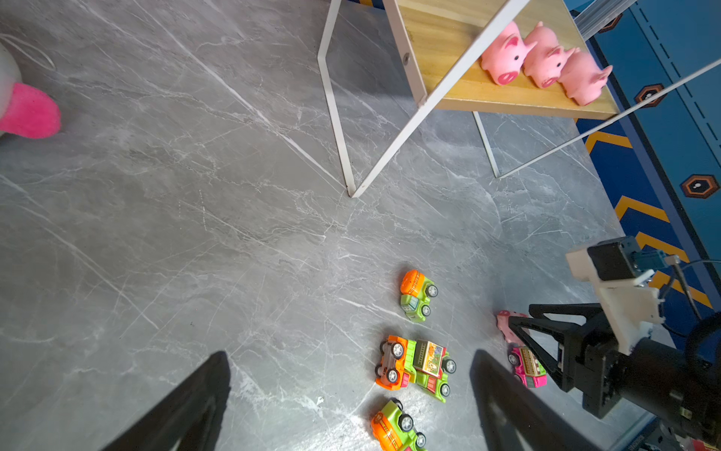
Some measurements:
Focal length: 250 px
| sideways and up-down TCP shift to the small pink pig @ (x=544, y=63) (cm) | right by 16.9, then up by 10.4 |
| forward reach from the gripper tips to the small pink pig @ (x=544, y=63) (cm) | 19.4 |
